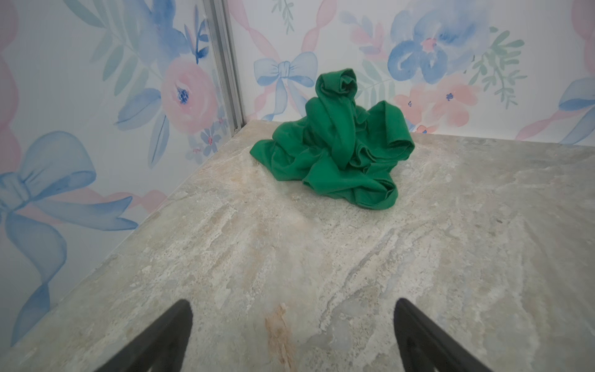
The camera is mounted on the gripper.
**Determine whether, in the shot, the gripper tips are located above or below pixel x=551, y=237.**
Below.

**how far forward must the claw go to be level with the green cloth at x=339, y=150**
~7.7 in.

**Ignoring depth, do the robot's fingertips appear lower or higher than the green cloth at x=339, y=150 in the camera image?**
Lower.

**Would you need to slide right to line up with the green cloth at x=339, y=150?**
Yes.

